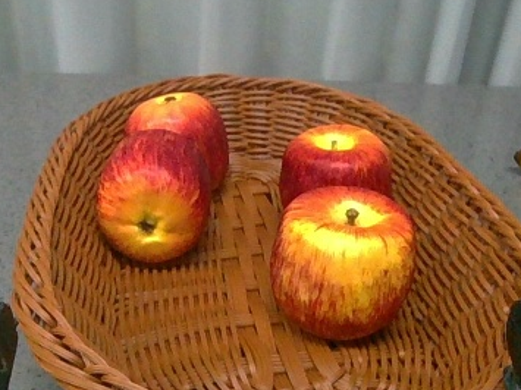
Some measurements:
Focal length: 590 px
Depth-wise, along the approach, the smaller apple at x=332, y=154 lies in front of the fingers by 22 cm.
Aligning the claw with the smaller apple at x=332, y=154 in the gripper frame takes 7 cm right and 8 cm down.
